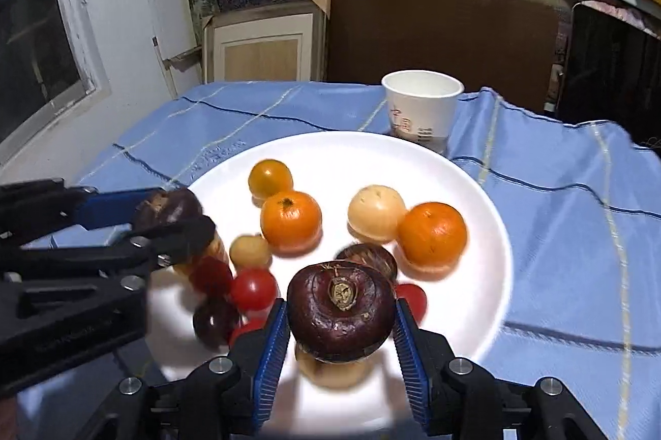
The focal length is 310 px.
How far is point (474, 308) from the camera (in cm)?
17.0
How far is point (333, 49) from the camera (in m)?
1.072
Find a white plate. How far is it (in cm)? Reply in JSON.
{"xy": [330, 166], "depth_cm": 28.7}
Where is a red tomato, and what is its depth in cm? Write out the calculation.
Pixel: (253, 290)
Endpoints: (249, 268), (257, 310)
Apparent size = sqrt((257 - 249)**2 + (310 - 268)**2) = 43 px
Physical size ~ 2.6 cm
Depth = focal length * physical size / apparent size = 310 * 2.6 / 43 = 18.7 cm
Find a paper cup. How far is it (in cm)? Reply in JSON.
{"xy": [420, 98], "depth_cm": 23.8}
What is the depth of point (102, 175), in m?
0.344
